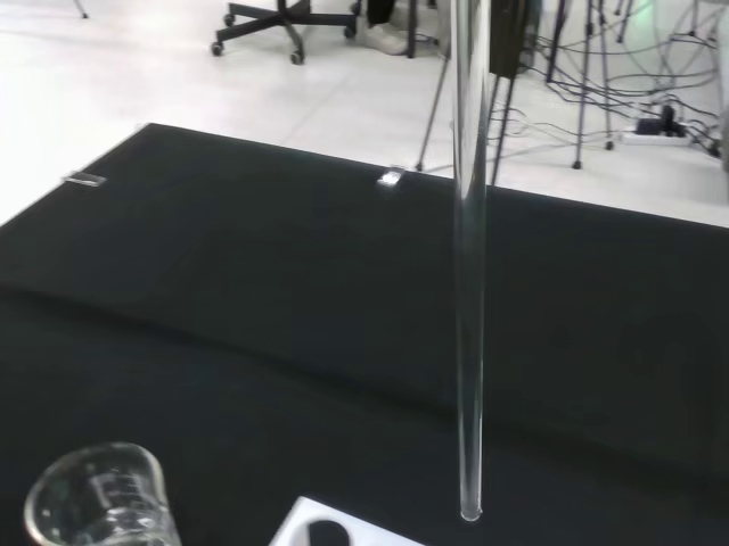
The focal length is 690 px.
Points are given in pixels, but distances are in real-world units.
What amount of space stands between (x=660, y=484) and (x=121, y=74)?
2.86 m

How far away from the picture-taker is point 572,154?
2372mm

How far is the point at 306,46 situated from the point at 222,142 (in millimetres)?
2393

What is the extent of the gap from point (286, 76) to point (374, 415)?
99.43 inches

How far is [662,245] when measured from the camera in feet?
2.32

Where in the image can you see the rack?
(330, 532)

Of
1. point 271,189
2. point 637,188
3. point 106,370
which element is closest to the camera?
point 106,370

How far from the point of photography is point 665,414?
53.2 centimetres

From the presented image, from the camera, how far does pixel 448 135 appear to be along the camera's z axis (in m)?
2.44

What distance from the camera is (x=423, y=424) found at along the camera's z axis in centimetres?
52.5

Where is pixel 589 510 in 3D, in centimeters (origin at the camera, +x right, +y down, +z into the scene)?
(14.8, 15.8, 46.9)

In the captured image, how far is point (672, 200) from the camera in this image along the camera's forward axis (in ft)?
7.01

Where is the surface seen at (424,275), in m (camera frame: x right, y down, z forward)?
(0.054, 0.002, 0.668)

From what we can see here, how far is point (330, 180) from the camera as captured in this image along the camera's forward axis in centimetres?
81.2

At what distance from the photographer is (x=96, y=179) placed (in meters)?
0.82

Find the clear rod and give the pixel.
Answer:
(467, 286)

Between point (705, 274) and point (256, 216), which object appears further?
point (256, 216)

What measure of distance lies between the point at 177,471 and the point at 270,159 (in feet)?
1.49

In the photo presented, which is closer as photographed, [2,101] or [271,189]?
[271,189]
